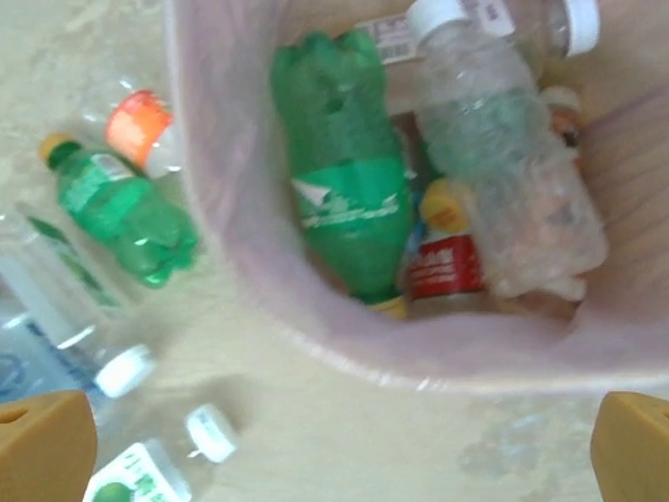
Q1. Say the depth of the spot at pixel (396, 407). Give it in mm. Roughly is fine.
A1. 426 mm

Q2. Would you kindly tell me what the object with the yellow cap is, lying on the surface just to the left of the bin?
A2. It is a small green plastic bottle lying on its side.

Q3. Which is the closer of the two, the spot at pixel (624, 492) or the green bottle near (342, 166)?
A3. The spot at pixel (624, 492)

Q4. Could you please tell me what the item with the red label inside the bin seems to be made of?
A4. Clear plastic, it seems.

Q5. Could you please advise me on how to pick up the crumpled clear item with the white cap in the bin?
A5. Please grip it gently around the body, since its thin walls look easy to crush.

Q6. Determine whether the spot at pixel (166, 435) is positioned at a distance of less than 600 mm from the camera.
A6. Yep

